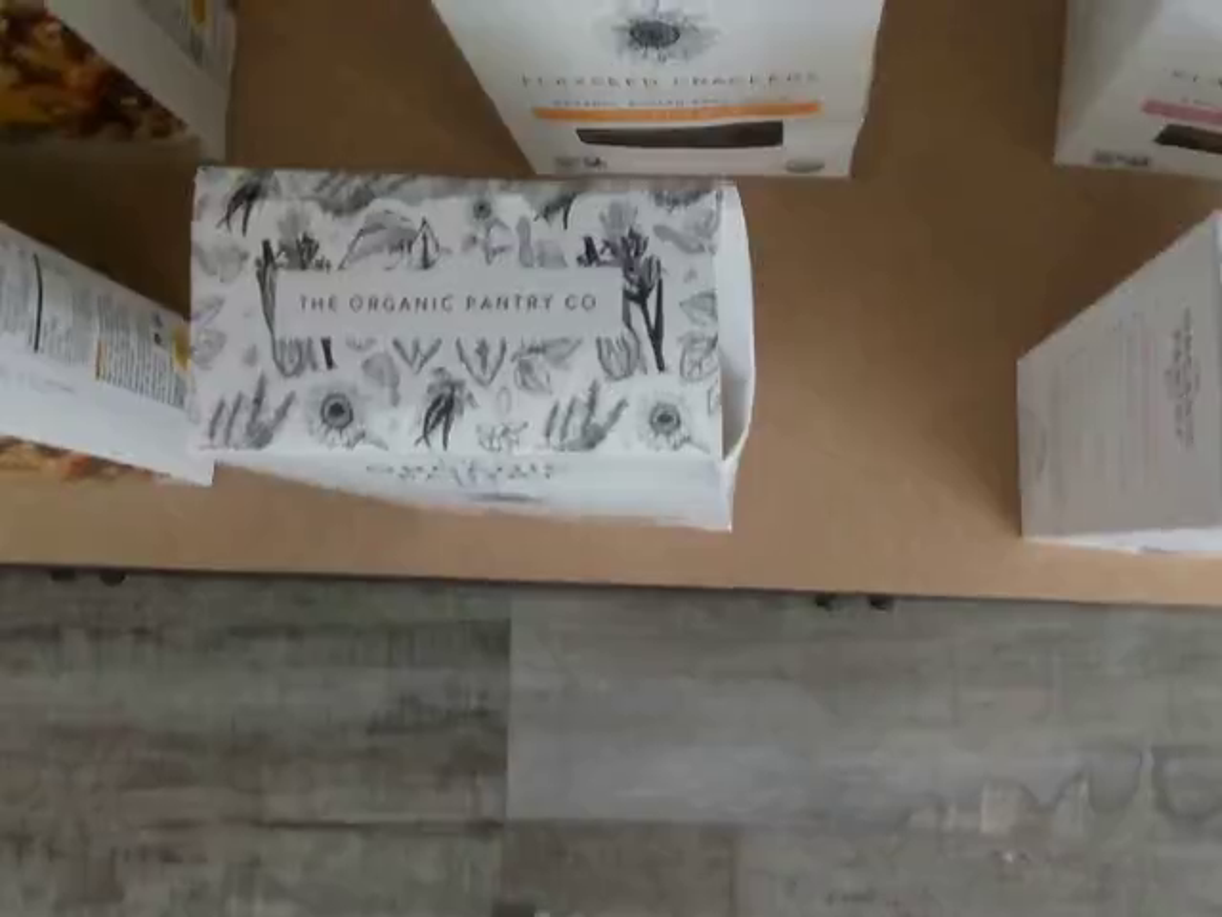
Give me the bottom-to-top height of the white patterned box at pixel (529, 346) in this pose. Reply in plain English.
I'd say 7.6 inches.
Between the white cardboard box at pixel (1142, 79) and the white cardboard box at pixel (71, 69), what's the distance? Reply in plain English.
Roughly 13.1 inches.
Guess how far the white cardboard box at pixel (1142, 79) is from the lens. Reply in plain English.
Roughly 13.5 inches.
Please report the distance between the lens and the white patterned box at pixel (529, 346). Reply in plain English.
Approximately 9.5 inches.
